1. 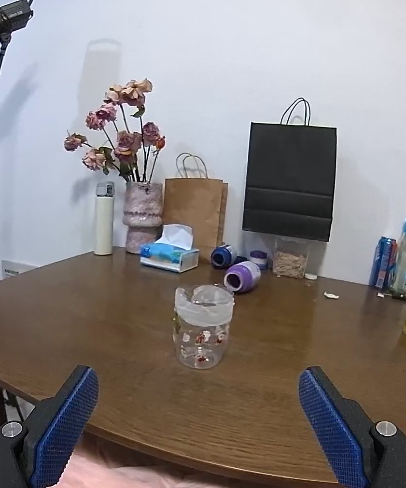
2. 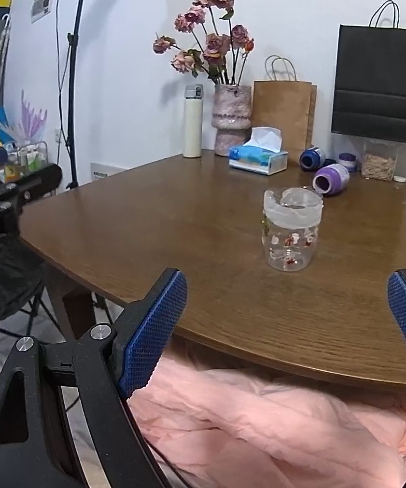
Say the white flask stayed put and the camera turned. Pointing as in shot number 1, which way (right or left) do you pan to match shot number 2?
left

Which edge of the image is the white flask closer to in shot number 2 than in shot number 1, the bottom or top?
top

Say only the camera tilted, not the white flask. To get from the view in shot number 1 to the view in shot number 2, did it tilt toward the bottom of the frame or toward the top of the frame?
toward the bottom of the frame

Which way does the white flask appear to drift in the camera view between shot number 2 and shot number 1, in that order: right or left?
left

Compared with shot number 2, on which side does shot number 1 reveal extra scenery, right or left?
right

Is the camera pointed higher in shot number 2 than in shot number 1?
no

